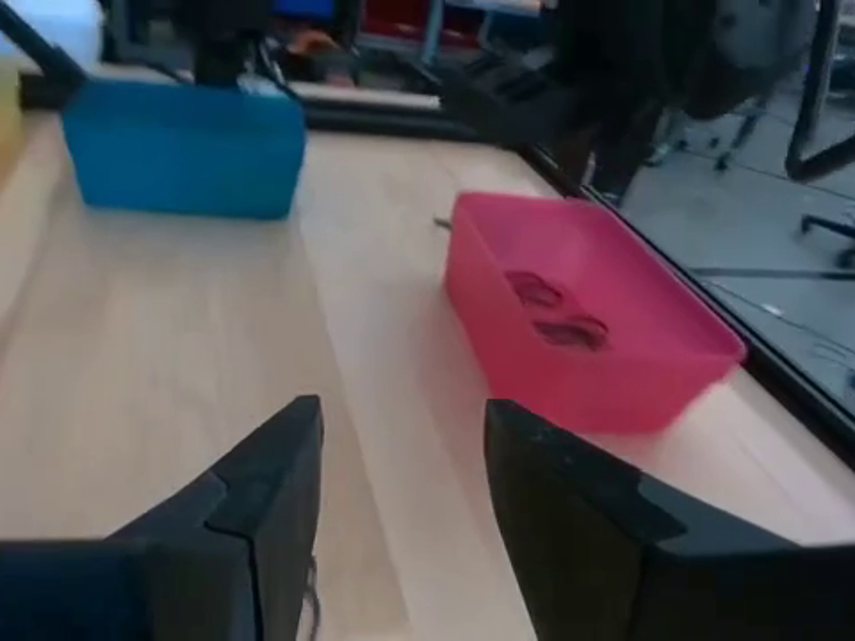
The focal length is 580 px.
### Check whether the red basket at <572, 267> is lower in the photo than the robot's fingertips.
no

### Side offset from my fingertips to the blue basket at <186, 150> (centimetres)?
left: 13.5 centimetres

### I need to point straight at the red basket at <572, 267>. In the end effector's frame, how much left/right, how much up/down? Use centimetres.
right: 16.8 centimetres; down: 6.5 centimetres

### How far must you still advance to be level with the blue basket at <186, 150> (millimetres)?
approx. 357 millimetres

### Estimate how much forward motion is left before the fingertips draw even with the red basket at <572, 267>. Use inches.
approx. 14.0 inches

